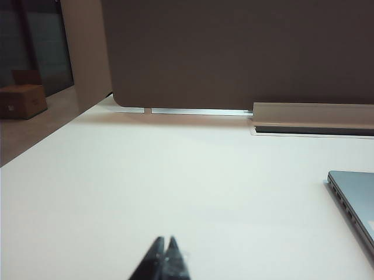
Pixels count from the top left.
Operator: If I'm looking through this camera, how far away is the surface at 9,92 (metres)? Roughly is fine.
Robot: Depth: 2.6 m.
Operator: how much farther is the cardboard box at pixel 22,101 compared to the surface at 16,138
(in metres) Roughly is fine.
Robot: Estimated 0.4 m.
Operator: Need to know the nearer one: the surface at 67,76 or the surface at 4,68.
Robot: the surface at 4,68
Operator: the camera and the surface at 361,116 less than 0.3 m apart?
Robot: no
